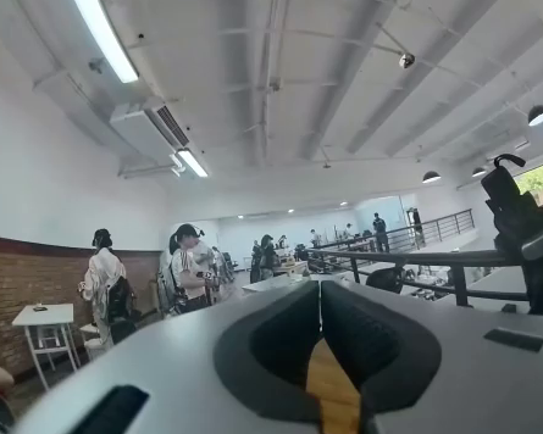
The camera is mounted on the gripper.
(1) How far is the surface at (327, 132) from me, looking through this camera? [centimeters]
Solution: The depth is 356.7 cm.
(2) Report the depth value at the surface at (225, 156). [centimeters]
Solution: 398.3 cm or so.
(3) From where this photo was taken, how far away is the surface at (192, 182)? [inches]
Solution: Roughly 180.1 in from the viewpoint.
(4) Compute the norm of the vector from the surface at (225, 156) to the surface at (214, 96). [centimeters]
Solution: Estimated: 175.3 cm.
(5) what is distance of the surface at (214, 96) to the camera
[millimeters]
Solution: About 2270 mm.
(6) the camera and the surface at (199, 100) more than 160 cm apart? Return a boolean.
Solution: true
